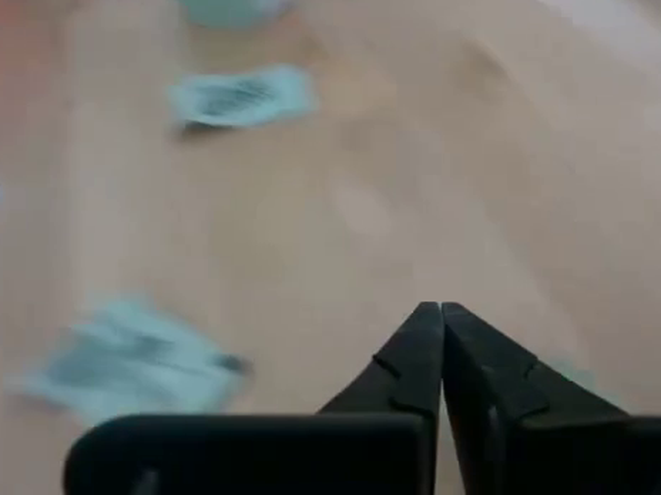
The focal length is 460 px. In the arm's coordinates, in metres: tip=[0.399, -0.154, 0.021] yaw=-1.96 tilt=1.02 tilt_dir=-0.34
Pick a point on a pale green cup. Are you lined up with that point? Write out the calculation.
Pale green cup: at (224, 4)
Going straight down, the gripper lands at: (437, 365)
Error right in the picture ≈ -0.094 m
Error up in the picture ≈ 0.176 m
Picture right, in the arm's axes = (cos(yaw), sin(yaw)) = (cos(-1.96), sin(-1.96)) = (-0.379, -0.925)
Picture up, in the arm's axes = (-sin(yaw), cos(yaw)) = (0.925, -0.379)
Move = error right × picture right + error up × picture up = -0.094 × (-0.379, -0.925) + 0.176 × (0.925, -0.379) = (0.198, 0.020) m
Target = tip + move = (0.399, -0.154) + (0.198, 0.020) = (0.597, -0.134) m
Length of the move = √(0.198² + 0.020²) = 0.199 m
Lined up (within 0.02 m)? 0.199 ≥ 0.02, so no
